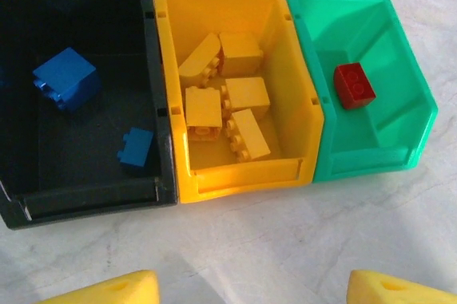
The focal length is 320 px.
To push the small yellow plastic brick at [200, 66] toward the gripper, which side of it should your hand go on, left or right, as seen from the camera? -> Left
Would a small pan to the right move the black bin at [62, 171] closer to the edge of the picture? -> Yes
